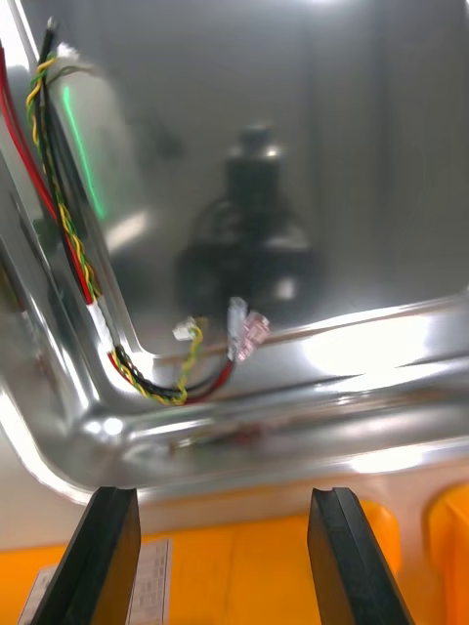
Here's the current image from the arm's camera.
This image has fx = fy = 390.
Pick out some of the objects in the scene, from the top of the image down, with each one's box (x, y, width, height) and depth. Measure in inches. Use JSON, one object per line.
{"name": "shiny metal tray", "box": [0, 0, 469, 499], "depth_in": 6.1}
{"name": "wire harness", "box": [0, 20, 235, 386], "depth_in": 5.9}

